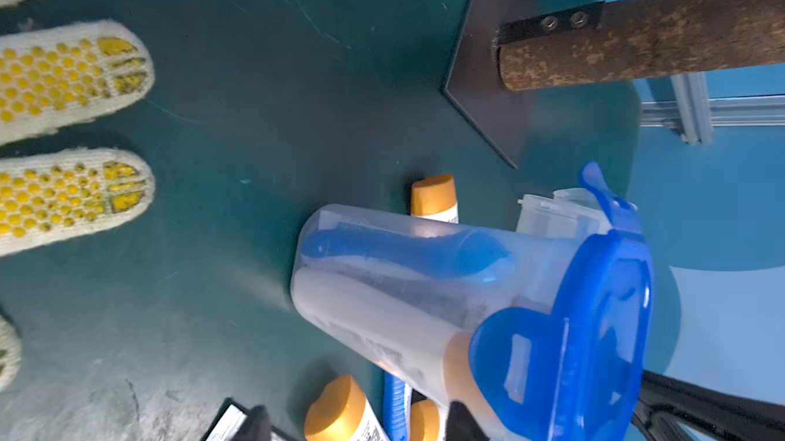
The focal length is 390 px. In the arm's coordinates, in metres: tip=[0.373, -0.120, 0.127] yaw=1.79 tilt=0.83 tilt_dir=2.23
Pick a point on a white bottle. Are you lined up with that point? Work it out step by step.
White bottle: pixel (352, 312)
Spot straight below the gripper: (181, 285)
Offset right in the image ≈ 0.054 m
Offset up in the image ≈ -0.012 m
Image right, in the arm's axes = (cos(yaw), sin(yaw)) = (cos(1.79), sin(1.79)) = (-0.217, 0.976)
Image up, in the arm's axes = (-sin(yaw), cos(yaw)) = (-0.976, -0.217)
Move = offset right × image right + offset up × image up = 0.054 × (-0.217, 0.976) + (-0.012) × (-0.976, -0.217) = (0.000, 0.055) m
Target = tip + move = (0.373, -0.120) + (0.000, 0.055) = (0.373, -0.065) m
Length of the move = √(0.000² + 0.055²) = 0.055 m
Lined up (within 0.02 m)? 0.055 ≥ 0.02, so no
